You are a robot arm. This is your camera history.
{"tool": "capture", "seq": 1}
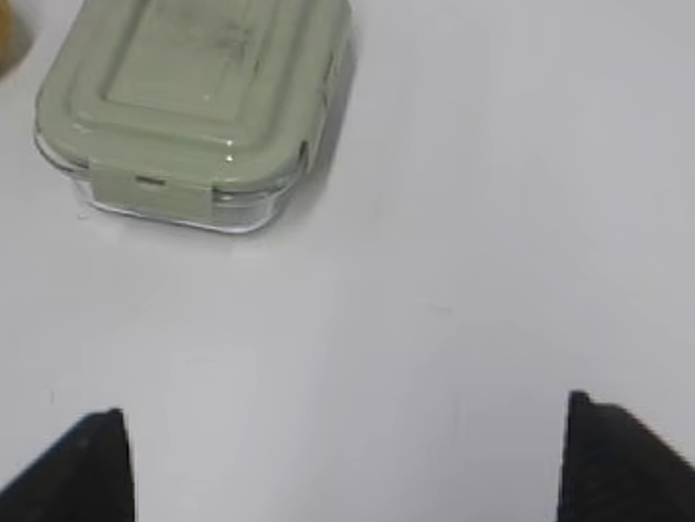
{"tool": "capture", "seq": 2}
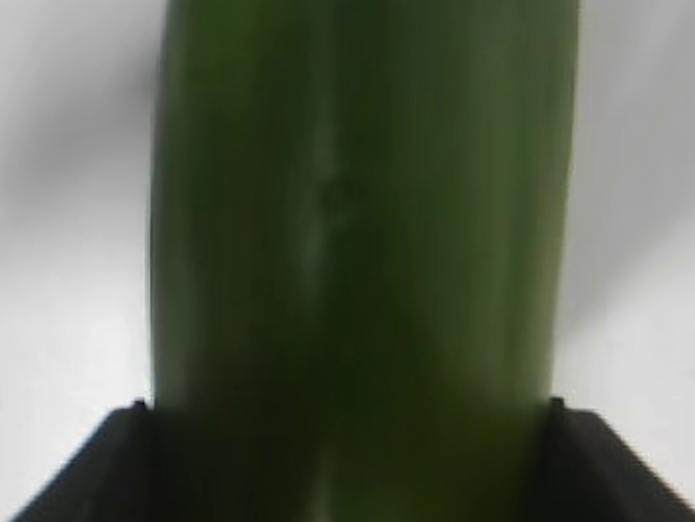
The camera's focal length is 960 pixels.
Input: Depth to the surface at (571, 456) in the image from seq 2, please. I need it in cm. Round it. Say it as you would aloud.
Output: ten centimetres
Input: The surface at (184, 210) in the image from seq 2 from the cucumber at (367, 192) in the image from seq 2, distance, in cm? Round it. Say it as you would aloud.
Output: two centimetres
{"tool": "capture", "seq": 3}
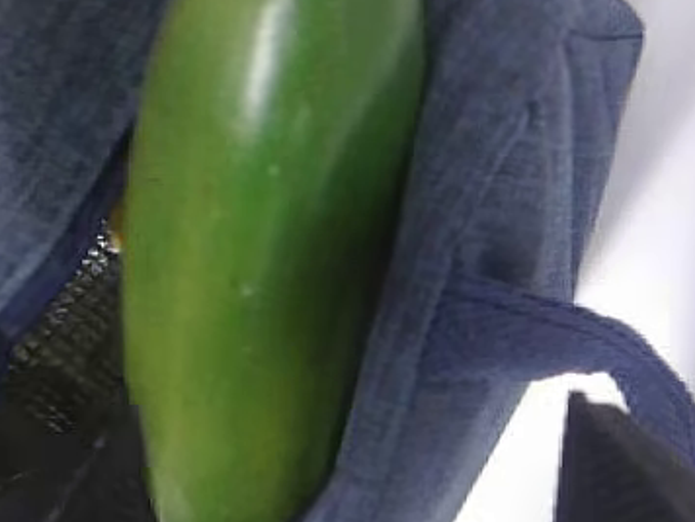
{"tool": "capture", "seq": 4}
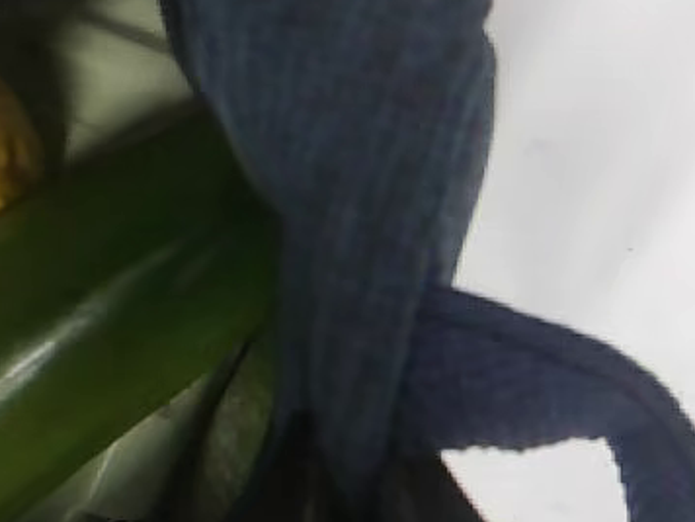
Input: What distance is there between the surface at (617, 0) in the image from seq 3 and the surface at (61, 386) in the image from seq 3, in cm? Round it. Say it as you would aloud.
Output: twenty-three centimetres
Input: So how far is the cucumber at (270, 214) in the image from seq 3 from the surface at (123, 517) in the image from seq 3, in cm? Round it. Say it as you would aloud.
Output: five centimetres
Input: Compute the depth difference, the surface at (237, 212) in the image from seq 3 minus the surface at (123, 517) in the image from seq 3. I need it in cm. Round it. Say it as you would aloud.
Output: three centimetres
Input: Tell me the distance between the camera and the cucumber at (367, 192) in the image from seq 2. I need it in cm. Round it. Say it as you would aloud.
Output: nine centimetres
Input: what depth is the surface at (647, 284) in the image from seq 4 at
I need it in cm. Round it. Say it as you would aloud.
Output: thirty-four centimetres
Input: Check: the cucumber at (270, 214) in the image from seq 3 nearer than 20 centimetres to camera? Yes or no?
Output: yes
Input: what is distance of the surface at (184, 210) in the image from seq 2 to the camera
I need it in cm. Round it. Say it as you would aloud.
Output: ten centimetres
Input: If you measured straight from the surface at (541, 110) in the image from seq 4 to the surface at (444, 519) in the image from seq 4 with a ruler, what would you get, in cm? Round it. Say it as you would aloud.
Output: twenty-six centimetres
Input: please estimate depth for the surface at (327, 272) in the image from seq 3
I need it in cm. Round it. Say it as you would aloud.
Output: fifteen centimetres
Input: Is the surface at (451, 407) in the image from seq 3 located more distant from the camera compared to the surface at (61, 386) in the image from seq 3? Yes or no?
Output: no
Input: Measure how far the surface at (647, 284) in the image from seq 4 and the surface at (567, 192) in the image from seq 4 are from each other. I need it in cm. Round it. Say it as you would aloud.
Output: four centimetres
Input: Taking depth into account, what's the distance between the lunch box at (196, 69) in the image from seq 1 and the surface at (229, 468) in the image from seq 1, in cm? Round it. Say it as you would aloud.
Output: fifteen centimetres
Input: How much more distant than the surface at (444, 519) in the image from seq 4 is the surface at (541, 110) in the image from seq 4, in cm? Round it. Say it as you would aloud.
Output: twenty-four centimetres
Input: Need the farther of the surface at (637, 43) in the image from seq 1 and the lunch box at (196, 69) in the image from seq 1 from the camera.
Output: the surface at (637, 43) in the image from seq 1
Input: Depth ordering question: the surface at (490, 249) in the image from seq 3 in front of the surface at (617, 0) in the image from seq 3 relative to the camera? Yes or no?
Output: yes
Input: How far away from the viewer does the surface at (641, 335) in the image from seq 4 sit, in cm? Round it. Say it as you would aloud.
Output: thirty-four centimetres
